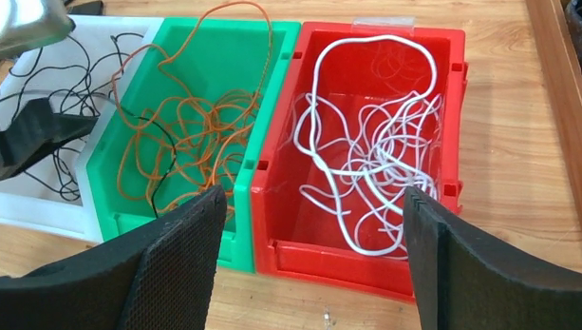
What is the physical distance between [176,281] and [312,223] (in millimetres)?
211

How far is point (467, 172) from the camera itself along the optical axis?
0.996 ft

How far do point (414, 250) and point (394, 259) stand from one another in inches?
5.24

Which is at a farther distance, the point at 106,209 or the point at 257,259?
the point at 106,209

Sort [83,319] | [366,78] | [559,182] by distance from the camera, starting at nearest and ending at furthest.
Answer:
[83,319] → [559,182] → [366,78]

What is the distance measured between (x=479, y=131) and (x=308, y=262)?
175 mm

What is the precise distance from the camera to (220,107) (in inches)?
14.84

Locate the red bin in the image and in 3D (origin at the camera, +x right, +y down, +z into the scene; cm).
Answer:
(347,254), at (3.5, 5.5, 25.4)

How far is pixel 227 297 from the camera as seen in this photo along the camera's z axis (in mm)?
308

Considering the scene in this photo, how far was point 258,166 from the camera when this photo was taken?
0.860 feet

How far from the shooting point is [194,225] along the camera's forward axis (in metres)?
0.117

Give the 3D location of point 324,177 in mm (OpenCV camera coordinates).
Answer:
(27, 9, 319)

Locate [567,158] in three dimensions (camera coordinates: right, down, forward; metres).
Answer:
(0.204, -0.004, 0.281)

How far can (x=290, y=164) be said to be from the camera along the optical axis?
0.936 feet

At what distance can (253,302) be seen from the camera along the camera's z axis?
30.2 centimetres

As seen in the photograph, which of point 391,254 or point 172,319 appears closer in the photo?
point 172,319

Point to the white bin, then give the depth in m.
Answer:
(37, 203), 0.333 m

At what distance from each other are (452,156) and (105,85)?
0.349 m

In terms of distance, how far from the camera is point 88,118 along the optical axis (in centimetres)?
30.3
